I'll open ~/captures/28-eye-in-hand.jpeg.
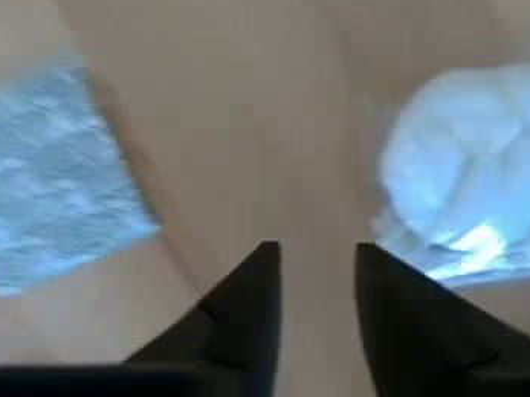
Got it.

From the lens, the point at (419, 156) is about 7 inches away.
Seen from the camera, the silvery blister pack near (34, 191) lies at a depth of 8 inches.
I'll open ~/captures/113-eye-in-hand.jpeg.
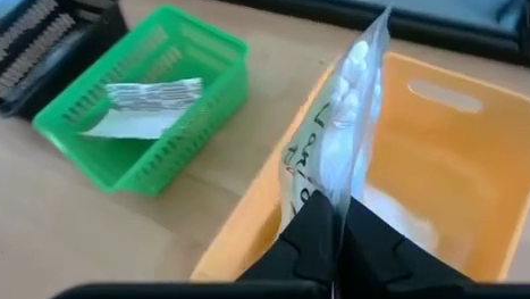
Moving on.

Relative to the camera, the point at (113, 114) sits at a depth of 13 inches.
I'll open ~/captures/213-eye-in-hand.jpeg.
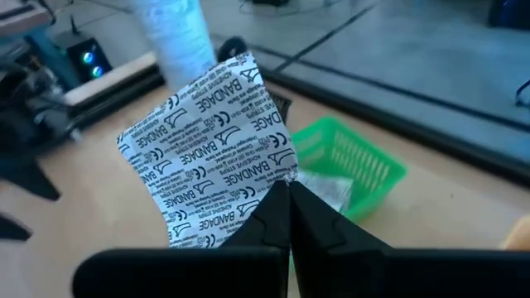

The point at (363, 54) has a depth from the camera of 87 inches.
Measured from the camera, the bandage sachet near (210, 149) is 5 inches away.
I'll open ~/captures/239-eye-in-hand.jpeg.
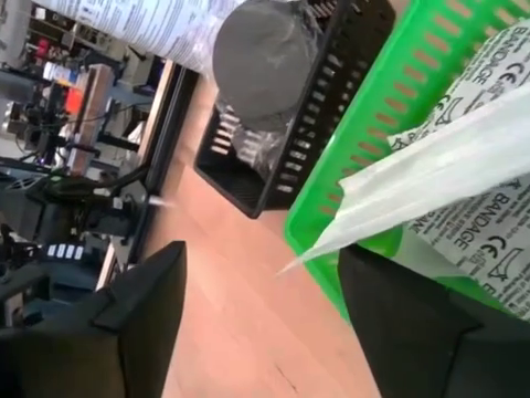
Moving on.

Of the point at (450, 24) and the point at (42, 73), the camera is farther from the point at (42, 73).
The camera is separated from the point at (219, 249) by 13 inches.
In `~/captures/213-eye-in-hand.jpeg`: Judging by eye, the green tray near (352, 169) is 12 inches from the camera.
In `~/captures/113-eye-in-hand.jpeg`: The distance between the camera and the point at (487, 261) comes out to 9 inches.
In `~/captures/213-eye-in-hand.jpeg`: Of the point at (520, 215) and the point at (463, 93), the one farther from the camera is the point at (463, 93).
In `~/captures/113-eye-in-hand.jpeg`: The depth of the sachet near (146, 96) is 13 inches.
